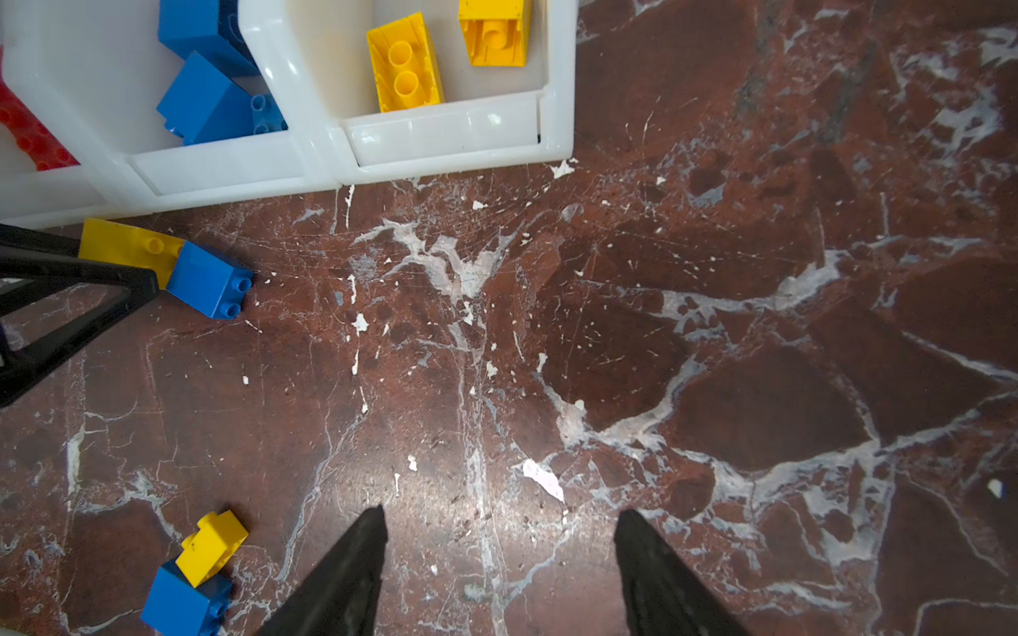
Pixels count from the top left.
Were the blue brick at (210, 281) exchanged with an item placed at the very middle of the picture, in which direction, right or left, would the item be carried? left
If this photo were rotated a quarter turn clockwise, which part would the yellow lego at (118, 244) end up in, bottom or top? top
